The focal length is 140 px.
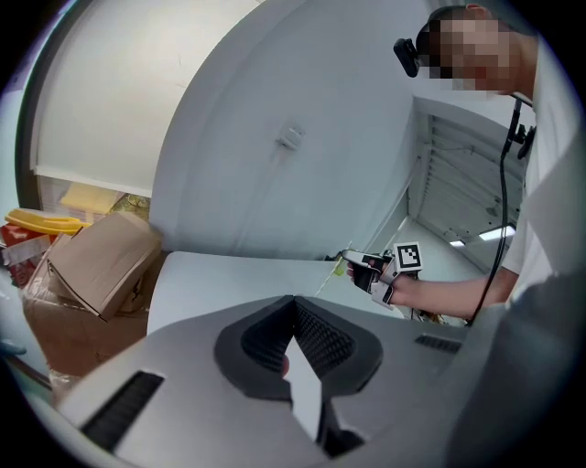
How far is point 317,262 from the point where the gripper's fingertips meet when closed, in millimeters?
707

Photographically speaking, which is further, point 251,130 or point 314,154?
point 314,154

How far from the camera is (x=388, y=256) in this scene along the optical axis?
0.930ft

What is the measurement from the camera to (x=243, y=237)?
59.2 centimetres

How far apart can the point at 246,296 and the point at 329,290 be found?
39.8 centimetres

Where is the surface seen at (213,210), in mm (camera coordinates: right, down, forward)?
(-277, -79, 449)

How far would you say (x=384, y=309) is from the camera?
2.191 ft

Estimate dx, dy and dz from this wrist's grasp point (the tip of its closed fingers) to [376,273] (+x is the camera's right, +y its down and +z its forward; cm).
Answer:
(20.2, 4.8, 19.4)

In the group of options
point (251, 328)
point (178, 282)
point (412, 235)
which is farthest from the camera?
point (412, 235)

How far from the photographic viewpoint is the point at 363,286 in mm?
330

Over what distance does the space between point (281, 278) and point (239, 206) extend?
0.326 m

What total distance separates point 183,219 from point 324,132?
652mm

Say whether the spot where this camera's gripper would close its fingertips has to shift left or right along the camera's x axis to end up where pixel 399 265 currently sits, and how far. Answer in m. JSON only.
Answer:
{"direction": "right", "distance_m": 0.230}

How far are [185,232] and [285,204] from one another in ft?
1.400

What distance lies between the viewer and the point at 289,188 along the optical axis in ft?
1.942

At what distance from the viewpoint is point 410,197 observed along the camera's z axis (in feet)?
10.225

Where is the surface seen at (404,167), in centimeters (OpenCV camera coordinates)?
(136.2, -79.5, 131.4)

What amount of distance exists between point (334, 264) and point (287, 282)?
18.55 inches

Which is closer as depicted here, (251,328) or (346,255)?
(251,328)

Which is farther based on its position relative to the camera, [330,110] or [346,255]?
[330,110]

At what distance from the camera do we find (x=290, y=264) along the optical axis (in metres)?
0.646

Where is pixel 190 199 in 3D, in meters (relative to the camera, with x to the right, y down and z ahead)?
(-0.324, -0.107, 0.379)

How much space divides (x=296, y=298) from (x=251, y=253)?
2.020ft

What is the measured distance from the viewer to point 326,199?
785mm

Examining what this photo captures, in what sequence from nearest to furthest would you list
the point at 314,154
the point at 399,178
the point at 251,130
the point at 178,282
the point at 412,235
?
the point at 178,282, the point at 251,130, the point at 314,154, the point at 399,178, the point at 412,235

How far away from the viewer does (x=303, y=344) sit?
0.089 metres

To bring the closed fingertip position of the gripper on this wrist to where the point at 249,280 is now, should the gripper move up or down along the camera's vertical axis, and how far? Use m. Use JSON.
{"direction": "down", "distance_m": 0.108}
